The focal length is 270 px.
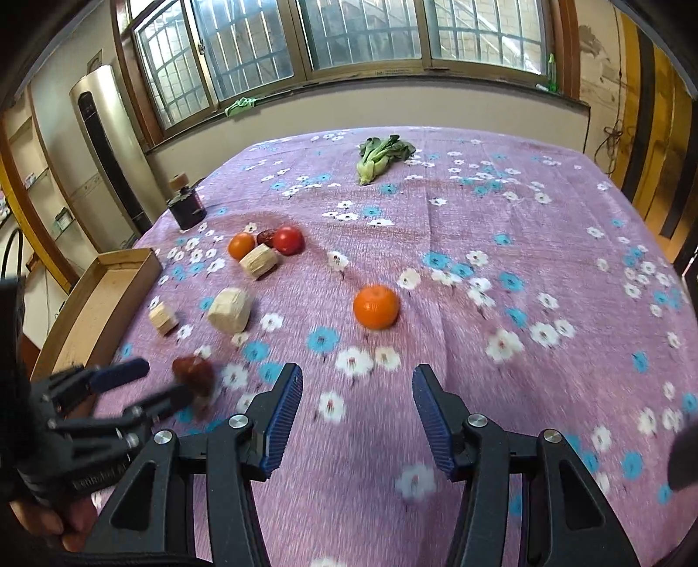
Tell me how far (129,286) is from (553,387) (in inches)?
17.45

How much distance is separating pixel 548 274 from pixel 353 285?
18.3 cm

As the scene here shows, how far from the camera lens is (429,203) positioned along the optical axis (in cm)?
29.7

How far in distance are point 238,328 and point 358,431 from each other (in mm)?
129

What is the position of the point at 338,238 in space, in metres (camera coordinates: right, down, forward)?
(-0.018, -0.062, 0.263)

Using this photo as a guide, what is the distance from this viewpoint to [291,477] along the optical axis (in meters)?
0.137

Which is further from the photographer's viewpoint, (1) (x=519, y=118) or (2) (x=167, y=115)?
(2) (x=167, y=115)

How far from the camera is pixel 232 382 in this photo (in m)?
0.187

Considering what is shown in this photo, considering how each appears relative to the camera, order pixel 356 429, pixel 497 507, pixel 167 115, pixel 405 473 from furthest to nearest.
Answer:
pixel 167 115, pixel 356 429, pixel 405 473, pixel 497 507

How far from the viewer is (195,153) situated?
1.348 m

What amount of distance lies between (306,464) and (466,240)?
0.786 ft

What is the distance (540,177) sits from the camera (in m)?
0.323

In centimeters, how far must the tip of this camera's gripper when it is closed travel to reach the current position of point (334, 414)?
5.2

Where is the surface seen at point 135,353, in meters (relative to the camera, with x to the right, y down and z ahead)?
(-0.248, 0.059, 0.222)

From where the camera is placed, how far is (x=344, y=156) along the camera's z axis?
0.441m

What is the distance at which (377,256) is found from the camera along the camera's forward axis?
9.47 inches

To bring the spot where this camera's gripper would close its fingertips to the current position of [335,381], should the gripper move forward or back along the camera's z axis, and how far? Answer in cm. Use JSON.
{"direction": "forward", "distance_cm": 4.8}

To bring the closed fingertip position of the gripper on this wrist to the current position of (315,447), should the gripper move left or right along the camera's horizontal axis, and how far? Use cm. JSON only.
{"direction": "left", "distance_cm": 2.7}

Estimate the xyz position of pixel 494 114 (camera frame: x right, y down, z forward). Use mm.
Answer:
(606, -815, 849)

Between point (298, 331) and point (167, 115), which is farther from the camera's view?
point (167, 115)

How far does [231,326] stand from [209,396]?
0.205 feet

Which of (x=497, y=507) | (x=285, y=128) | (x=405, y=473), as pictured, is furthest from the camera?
(x=285, y=128)

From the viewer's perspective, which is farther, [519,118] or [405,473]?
[519,118]

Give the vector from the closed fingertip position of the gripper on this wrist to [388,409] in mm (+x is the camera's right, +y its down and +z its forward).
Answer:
(19, 32, 30)

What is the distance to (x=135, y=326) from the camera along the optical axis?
0.819 ft

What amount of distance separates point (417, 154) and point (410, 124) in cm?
83.0

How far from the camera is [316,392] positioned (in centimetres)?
17.4
